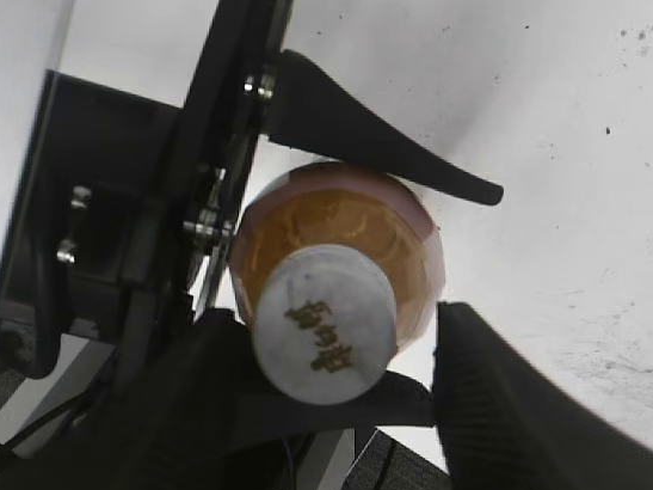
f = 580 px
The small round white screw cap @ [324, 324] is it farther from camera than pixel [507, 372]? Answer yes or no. Yes
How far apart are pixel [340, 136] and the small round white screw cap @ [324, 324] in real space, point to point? The distance separating pixel [340, 136] and the small round white screw cap @ [324, 324] is roughly 6.6 cm.
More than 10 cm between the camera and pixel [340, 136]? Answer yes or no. Yes
